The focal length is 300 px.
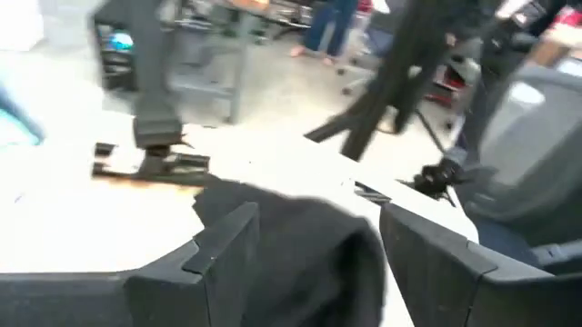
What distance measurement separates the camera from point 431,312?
0.07 m

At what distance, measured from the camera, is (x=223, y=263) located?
6.6 cm

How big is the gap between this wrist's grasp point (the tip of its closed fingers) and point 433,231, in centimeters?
4.1

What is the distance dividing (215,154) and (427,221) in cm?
58.4

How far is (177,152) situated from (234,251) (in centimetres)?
55.0

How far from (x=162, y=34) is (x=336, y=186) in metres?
0.35

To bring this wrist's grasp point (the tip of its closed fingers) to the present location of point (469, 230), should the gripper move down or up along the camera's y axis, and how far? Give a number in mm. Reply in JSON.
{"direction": "down", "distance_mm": 61}

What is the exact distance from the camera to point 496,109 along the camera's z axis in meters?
0.52

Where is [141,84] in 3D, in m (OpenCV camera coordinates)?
(-0.241, -0.129, 0.463)

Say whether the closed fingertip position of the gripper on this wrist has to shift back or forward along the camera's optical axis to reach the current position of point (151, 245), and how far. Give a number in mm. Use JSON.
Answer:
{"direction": "forward", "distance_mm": 376}

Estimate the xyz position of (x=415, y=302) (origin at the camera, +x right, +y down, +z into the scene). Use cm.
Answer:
(3.4, 3.8, 8.2)

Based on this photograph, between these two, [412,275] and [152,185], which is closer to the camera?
[412,275]

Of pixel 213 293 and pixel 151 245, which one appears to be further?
pixel 151 245

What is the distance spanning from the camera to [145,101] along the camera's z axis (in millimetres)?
471

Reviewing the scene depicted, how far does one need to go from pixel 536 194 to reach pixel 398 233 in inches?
39.70

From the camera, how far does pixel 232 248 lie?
0.236 ft

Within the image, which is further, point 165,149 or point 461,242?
point 165,149

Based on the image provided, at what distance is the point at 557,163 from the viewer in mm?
798

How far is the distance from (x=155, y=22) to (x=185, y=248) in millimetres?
470

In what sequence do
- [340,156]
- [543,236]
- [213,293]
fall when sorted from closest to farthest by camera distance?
[213,293] < [340,156] < [543,236]

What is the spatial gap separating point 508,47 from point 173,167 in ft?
2.05

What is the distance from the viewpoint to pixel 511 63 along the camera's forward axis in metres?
0.49

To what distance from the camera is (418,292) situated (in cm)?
8.0

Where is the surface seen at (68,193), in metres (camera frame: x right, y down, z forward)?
(-0.392, 0.046, 0.506)

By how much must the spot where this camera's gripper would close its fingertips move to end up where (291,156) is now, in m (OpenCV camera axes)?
(-0.014, -0.033, 0.304)

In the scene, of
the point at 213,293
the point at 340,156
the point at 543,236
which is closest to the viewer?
the point at 213,293

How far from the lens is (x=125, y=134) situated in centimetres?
59.3
